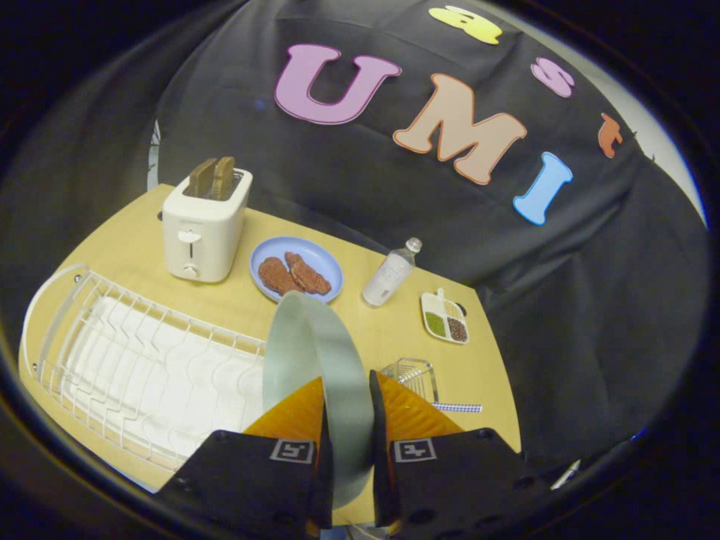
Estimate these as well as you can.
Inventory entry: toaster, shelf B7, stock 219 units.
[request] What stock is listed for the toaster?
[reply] The listed stock is 219 units.
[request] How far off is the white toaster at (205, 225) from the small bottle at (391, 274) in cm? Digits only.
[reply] 34.4
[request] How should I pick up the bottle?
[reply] Grip it gently around the middle of its body and keep it upright.
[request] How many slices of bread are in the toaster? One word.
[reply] Two
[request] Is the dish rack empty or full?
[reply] The dish rack is empty.
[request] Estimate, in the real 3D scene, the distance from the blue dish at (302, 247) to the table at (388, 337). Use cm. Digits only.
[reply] 30.4
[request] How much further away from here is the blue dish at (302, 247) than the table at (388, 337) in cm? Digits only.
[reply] 7.9
